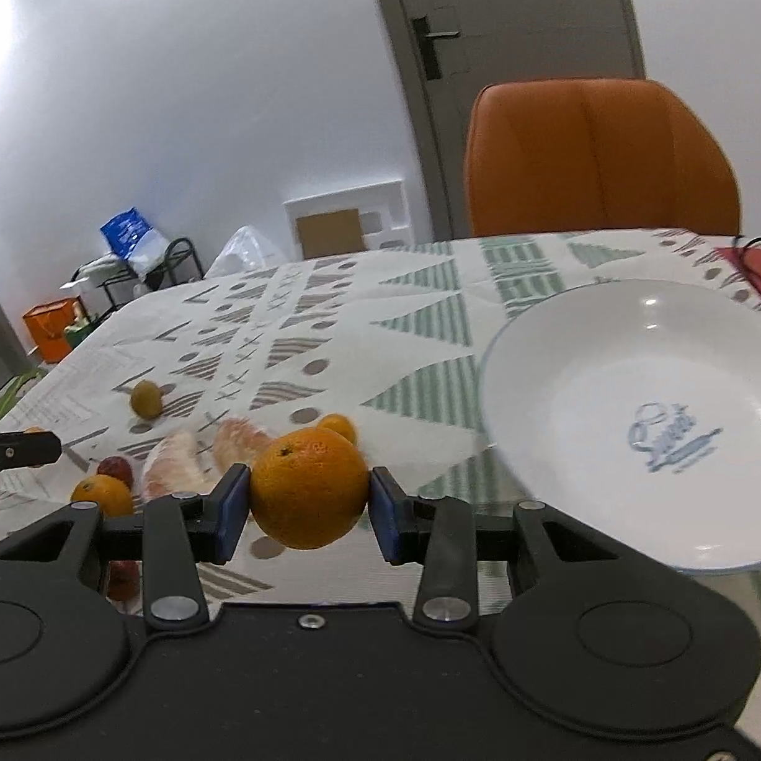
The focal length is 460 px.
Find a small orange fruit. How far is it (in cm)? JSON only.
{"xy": [310, 476], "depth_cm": 12.1}
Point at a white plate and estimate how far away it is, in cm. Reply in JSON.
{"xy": [637, 406], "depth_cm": 20.4}
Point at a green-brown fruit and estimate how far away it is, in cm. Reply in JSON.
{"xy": [144, 398], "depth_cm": 32.3}
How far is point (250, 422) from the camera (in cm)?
29.1
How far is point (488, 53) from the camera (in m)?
1.19
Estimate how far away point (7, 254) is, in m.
2.26
